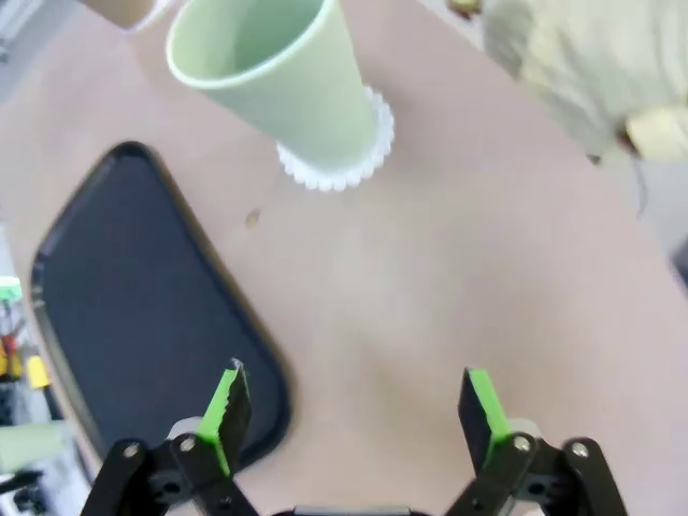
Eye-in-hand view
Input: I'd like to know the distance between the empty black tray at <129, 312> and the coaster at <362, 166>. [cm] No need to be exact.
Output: That's roughly 26 cm.
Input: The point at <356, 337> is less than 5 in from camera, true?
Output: No
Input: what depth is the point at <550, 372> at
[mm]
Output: Estimated at 246 mm.
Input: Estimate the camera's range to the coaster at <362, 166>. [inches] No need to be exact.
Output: Depth: 11 in.
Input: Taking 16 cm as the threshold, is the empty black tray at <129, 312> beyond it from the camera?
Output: Yes
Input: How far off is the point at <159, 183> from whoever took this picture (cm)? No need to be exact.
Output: Estimated at 34 cm.
